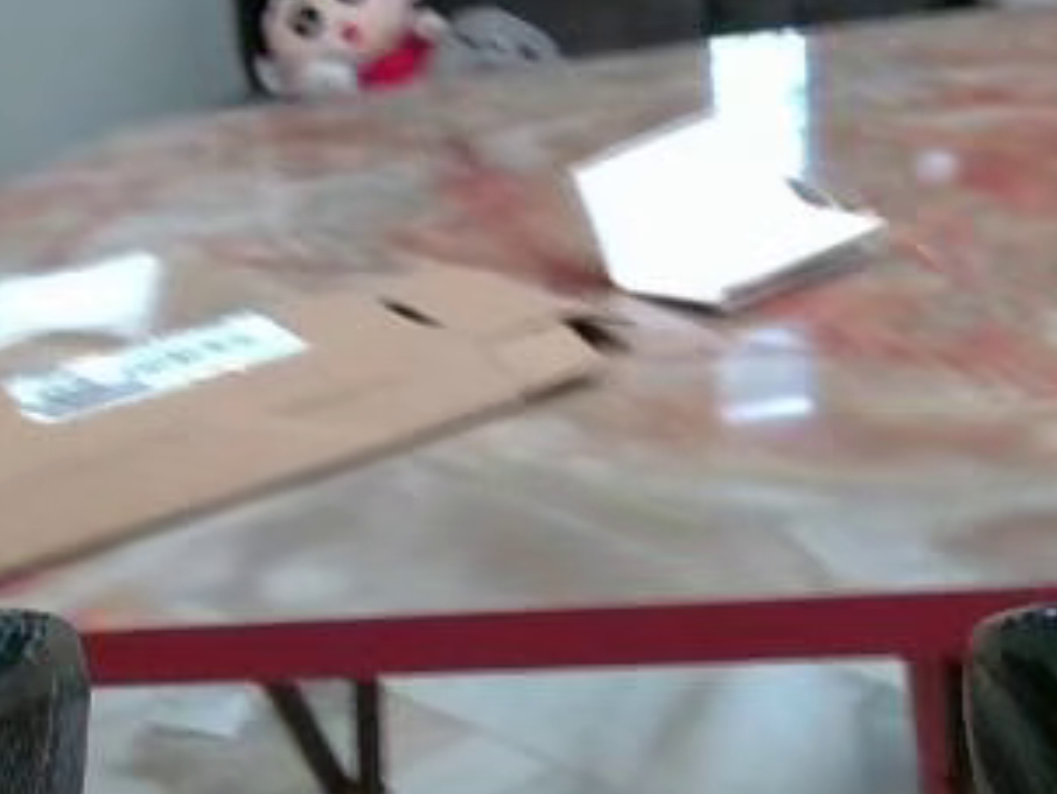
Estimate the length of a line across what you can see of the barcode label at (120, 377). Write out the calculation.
Real size ≈ 10.2 cm
Edges: (21, 406), (287, 329)
Size in the image = sqrt((287 - 21)^2 + (406 - 329)^2) = 277 px
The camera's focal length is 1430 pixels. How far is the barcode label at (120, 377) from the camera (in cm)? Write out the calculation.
Depth = focal length * real size / size in the image = 1430 * 10.2 / 277 = 52.7 cm
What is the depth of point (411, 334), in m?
0.508
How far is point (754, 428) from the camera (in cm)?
41.6
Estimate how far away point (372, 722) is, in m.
0.904
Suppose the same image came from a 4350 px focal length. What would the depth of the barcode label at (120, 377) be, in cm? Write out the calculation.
Depth = focal length * real size / size in the image = 4350 * 10.2 / 277 = 160.2 cm
